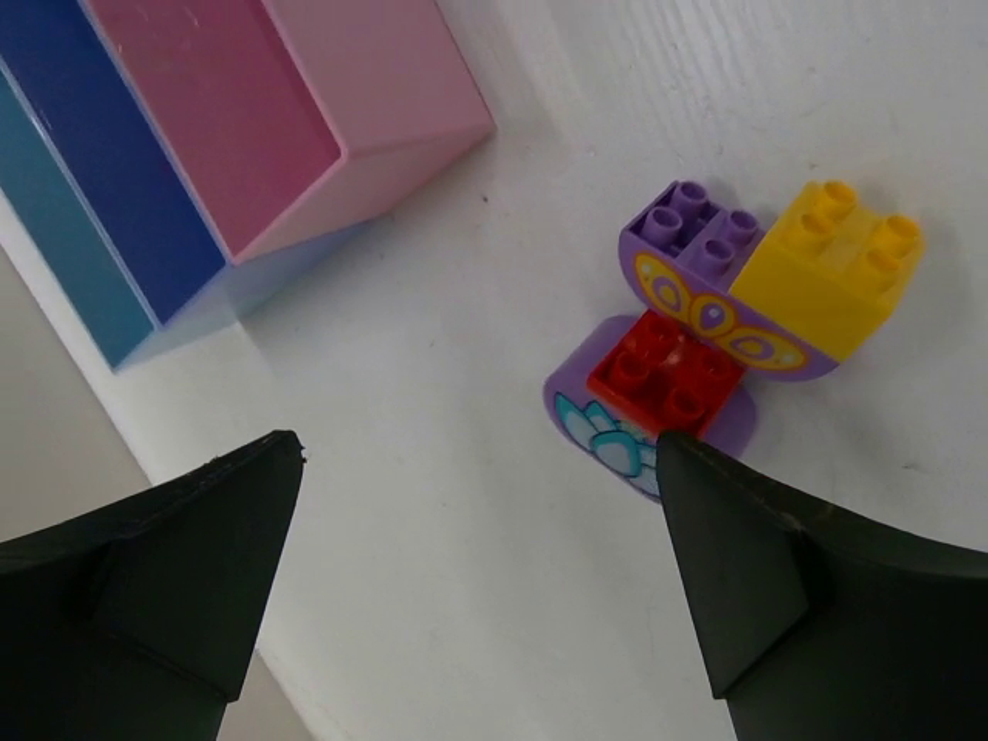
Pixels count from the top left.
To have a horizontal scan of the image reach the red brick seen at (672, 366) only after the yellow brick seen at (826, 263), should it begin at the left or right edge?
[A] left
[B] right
B
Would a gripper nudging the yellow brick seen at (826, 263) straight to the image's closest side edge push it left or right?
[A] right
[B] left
A
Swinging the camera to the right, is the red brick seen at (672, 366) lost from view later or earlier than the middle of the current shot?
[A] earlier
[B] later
B
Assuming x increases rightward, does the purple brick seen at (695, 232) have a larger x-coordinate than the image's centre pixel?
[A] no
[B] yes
B
